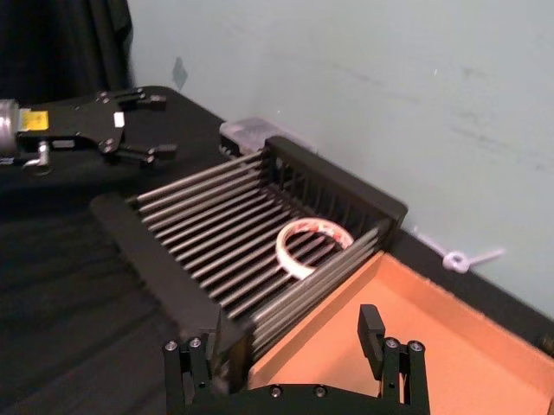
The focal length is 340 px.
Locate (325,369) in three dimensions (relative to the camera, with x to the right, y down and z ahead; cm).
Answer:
(4.2, 14.4, 30.9)

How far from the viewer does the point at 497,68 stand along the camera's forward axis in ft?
1.078

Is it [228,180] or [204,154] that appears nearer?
[228,180]

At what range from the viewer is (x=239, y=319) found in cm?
34.4

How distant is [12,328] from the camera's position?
31.6cm

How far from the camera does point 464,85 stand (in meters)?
0.356

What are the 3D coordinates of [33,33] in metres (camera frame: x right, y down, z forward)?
(-0.629, -0.460, 0.866)

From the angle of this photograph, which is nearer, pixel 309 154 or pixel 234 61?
pixel 309 154

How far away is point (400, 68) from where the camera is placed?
40.3 cm

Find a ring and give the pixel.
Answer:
(313, 247)

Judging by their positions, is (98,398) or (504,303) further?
(504,303)

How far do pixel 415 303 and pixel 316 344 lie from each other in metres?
0.126

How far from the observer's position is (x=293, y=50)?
1.706ft

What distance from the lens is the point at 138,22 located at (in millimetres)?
874

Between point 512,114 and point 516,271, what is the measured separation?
17.9cm

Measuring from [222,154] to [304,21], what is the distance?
251 mm

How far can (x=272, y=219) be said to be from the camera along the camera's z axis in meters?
0.465

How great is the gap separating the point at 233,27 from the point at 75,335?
54.3 cm
